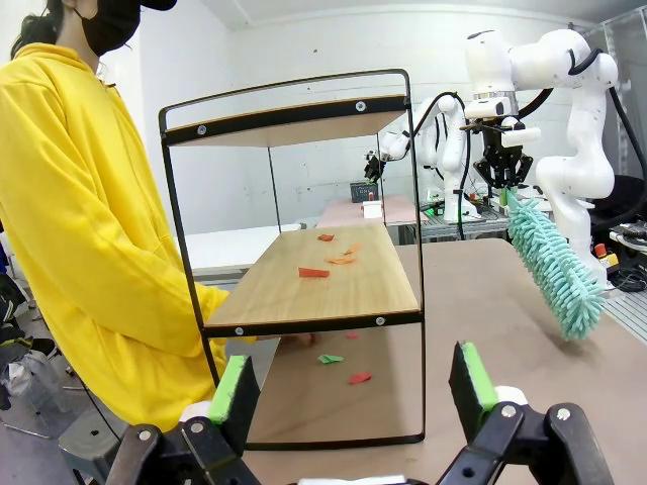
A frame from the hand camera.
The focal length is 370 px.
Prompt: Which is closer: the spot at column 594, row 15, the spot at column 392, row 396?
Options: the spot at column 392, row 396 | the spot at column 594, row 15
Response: the spot at column 392, row 396

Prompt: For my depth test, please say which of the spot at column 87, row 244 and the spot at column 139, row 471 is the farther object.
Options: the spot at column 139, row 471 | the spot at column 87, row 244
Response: the spot at column 87, row 244

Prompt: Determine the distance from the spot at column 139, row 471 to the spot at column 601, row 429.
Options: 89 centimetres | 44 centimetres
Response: 44 centimetres

